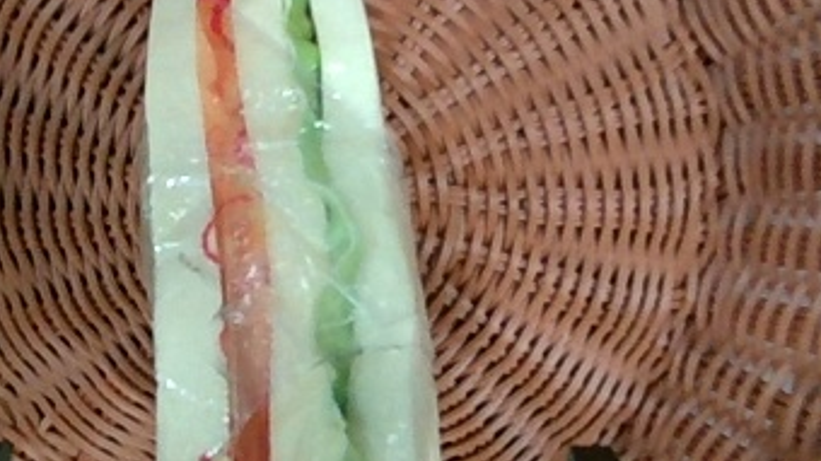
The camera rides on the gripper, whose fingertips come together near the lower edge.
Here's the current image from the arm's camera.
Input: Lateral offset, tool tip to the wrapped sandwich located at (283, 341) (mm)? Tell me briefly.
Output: 3 mm left, more or less.
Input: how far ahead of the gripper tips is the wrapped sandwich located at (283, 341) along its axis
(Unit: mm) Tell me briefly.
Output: Approx. 17 mm.
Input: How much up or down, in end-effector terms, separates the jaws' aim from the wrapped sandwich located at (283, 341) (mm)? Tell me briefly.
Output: You need 15 mm up.
